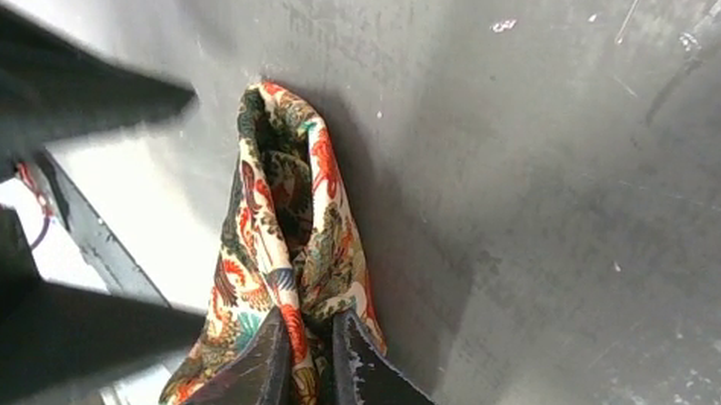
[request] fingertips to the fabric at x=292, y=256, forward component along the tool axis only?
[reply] approximately 9 millimetres
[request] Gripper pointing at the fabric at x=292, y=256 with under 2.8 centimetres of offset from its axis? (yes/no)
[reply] yes
